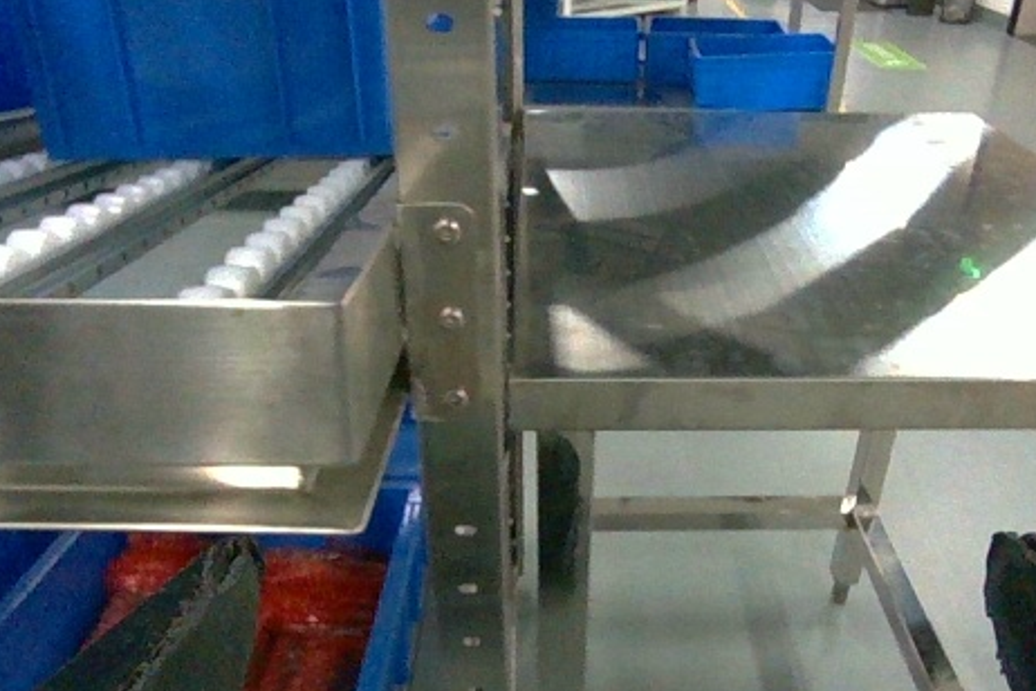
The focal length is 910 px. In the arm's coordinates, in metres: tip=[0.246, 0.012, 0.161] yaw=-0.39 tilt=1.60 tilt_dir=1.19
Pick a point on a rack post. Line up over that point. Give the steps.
Rack post: at (458, 378)
Spot straight below the gripper: below the image
Error right in the image ~ -0.058 m
Error up in the image ~ 0.351 m
Image right, in the arm's axes = (cos(yaw), sin(yaw)) = (cos(-0.39), sin(-0.39)) = (0.925, -0.380)
Image up, in the arm's axes = (-sin(yaw), cos(yaw)) = (0.380, 0.925)
Move = error right * image right + error up * image up = -0.058 * (0.925, -0.380) + 0.351 * (0.380, 0.925) = (0.080, 0.347) m
Target = tip + move = (0.246, 0.012) + (0.080, 0.347) = (0.326, 0.359) m
Distance to move = sqrt(0.080**2 + 0.347**2) = 0.356 m
Lined up to begin with (within 0.02 m)? 0.356 >= 0.02, so no
